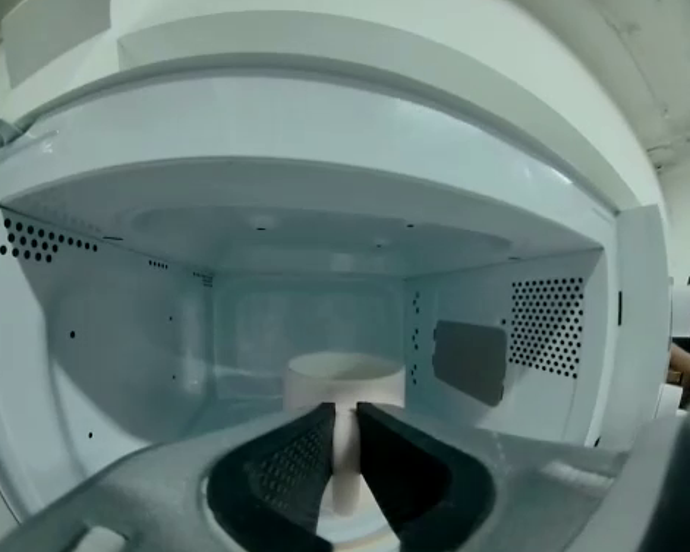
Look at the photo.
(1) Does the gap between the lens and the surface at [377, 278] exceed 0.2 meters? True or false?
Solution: True.
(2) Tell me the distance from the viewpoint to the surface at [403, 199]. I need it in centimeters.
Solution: Roughly 6.7 centimeters.
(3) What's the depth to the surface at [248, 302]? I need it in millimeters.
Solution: Roughly 287 millimeters.
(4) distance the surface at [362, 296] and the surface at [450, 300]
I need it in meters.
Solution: Roughly 0.125 meters.
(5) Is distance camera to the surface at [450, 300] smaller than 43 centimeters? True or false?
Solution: True.
